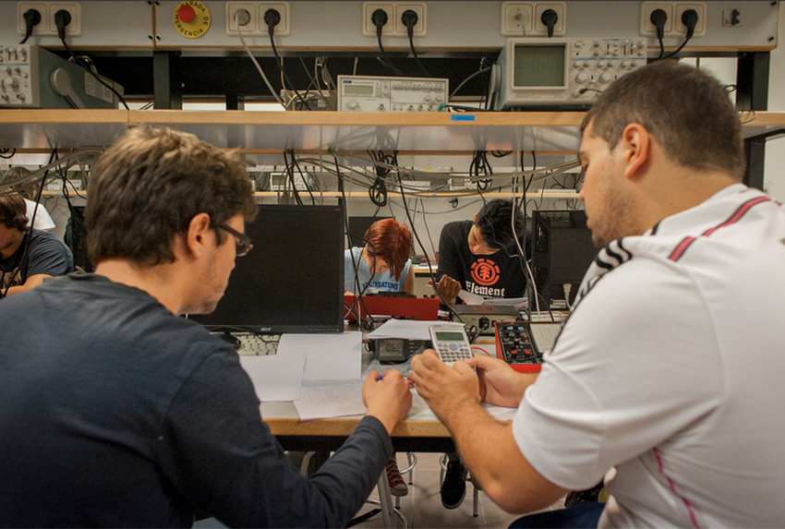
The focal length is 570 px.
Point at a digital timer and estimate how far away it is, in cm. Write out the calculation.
Position in the image: (396, 348)
Opposite edges: (371, 350), (429, 346)
Size in the image = sqrt((429 - 371)^2 + (350 - 346)^2) = 58 px
True size ≈ 15.6 cm
Depth = focal length * true size / size in the image = 570 * 15.6 / 58 = 153.3 cm
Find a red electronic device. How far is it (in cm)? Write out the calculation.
Position in the image: (393, 306)
Opposite edges: (344, 307), (438, 308)
Size in the image = sqrt((438 - 344)^2 + (308 - 307)^2) = 94 px
True size ≈ 30.9 cm
Depth = focal length * true size / size in the image = 570 * 30.9 / 94 = 187.4 cm
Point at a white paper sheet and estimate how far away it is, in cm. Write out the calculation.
Position in the image: (407, 329)
Opposite edges: (368, 333), (463, 324)
Size in the image = sqrt((463 - 368)^2 + (333 - 324)^2) = 95 px
True size ≈ 27.1 cm
Depth = focal length * true size / size in the image = 570 * 27.1 / 95 = 162.6 cm
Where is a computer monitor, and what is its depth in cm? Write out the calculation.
Position in the image: (286, 273)
Opposite edges: (244, 329), (340, 207)
Size in the image = sqrt((340 - 244)^2 + (329 - 207)^2) = 155 px
True size ≈ 44.7 cm
Depth = focal length * true size / size in the image = 570 * 44.7 / 155 = 164.4 cm
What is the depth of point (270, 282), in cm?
163.5
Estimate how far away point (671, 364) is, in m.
0.823
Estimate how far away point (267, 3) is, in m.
1.599
